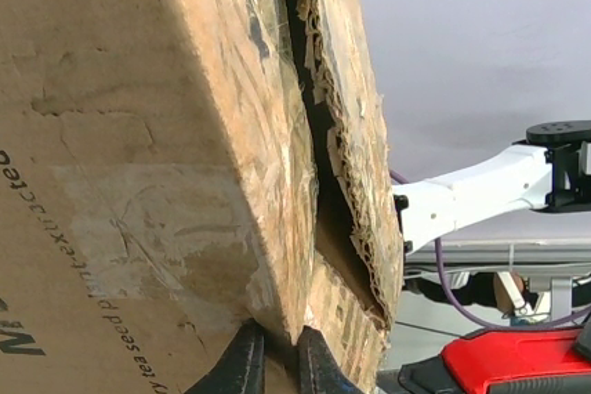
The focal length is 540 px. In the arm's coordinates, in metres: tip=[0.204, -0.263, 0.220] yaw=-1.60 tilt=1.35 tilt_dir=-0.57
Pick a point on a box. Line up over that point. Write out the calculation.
Box: at (122, 152)
Going straight down, the gripper lands at: (124, 336)
Error right in the picture ≈ -0.052 m
Error up in the picture ≈ 0.037 m
Picture right, in the arm's axes = (cos(yaw), sin(yaw)) = (cos(-1.60), sin(-1.60)) = (-0.029, -1.000)
Picture up, in the arm's axes = (-sin(yaw), cos(yaw)) = (1.000, -0.029)
Move = error right × picture right + error up × picture up = -0.052 × (-0.029, -1.000) + 0.037 × (1.000, -0.029) = (0.039, 0.051) m
Goal = tip + move = (0.204, -0.263) + (0.039, 0.051) = (0.243, -0.212) m
Length of the move = √(0.039² + 0.051²) = 0.064 m
Already lined up (within 0.02 m)? 0.064 ≥ 0.02, so no
